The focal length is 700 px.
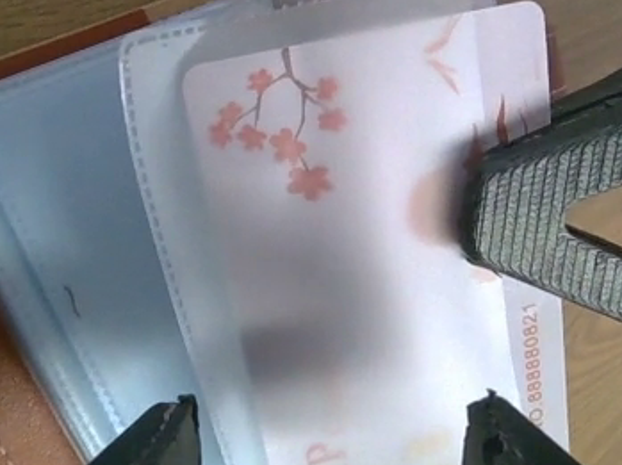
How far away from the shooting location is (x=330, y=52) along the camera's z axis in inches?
3.56

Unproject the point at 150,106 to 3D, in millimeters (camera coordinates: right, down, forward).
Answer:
(-21, -16, 89)

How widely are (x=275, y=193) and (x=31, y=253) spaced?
0.040 meters

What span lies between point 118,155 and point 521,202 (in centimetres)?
6.0

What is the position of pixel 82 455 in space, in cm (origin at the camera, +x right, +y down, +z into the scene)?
(-4.0, 3.9, 12.6)

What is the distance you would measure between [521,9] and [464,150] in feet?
0.070

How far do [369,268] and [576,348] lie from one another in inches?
5.92

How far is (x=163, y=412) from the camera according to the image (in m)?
0.090

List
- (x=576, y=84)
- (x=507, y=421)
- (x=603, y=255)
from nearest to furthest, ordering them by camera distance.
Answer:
(x=507, y=421)
(x=603, y=255)
(x=576, y=84)

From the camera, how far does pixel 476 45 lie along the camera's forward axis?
0.096m

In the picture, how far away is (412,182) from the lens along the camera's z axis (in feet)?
0.328

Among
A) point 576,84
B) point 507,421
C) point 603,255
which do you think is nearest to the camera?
point 507,421

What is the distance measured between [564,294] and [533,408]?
0.024 metres

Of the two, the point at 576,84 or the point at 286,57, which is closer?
the point at 286,57

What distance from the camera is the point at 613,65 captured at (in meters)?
0.235

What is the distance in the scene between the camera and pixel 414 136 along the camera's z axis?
0.320ft

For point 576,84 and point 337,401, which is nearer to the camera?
point 337,401

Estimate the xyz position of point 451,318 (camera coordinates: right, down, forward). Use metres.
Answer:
(0.022, 0.013, 0.109)

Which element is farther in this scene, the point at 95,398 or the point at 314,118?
the point at 95,398

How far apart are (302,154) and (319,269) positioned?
0.017m

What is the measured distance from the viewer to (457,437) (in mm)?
118

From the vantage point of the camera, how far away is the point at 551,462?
0.073 meters

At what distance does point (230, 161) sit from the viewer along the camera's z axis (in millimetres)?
93
